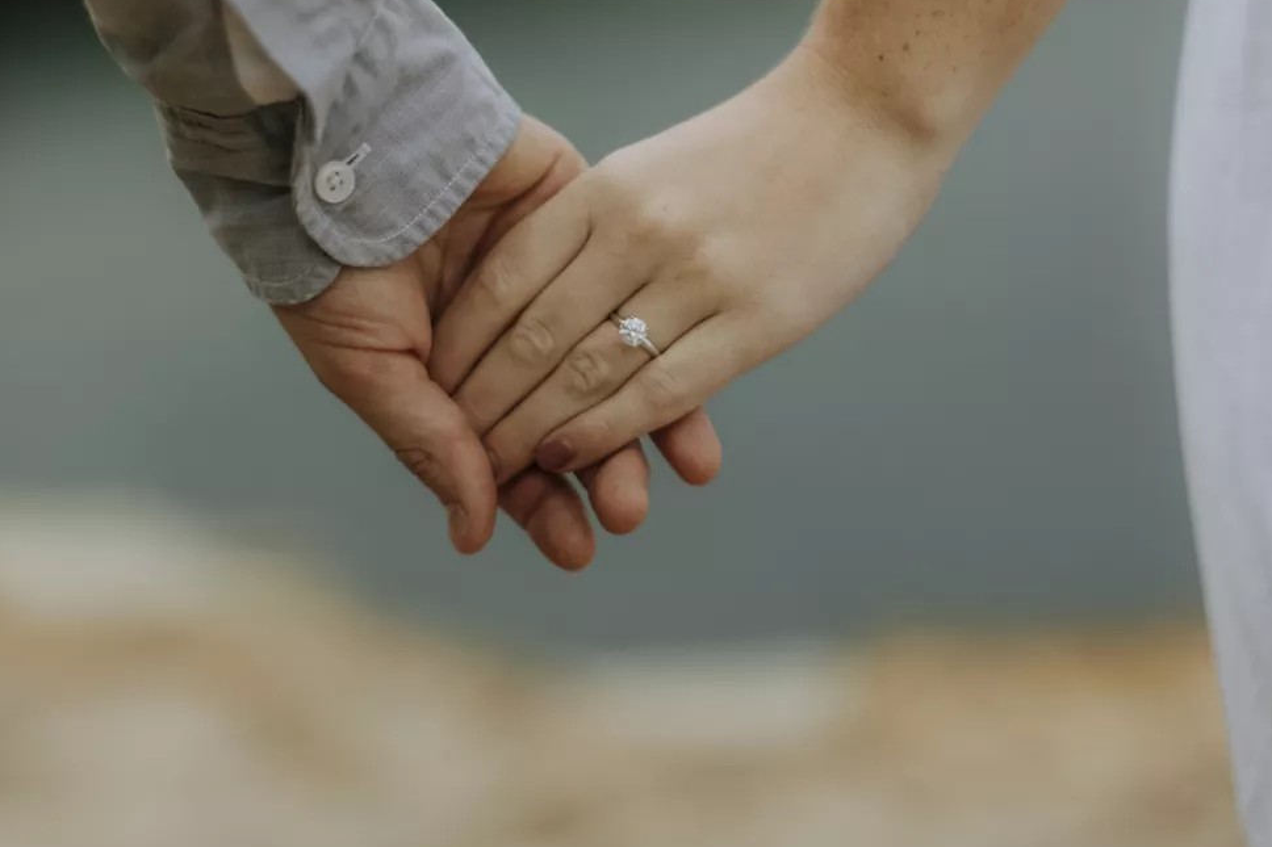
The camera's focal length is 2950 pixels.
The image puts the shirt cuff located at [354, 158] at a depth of 0.822 meters.
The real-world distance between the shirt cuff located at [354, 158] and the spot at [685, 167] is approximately 0.099 meters.
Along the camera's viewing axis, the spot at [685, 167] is 0.853 meters out.
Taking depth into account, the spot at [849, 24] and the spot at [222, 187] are 0.181 meters apart.
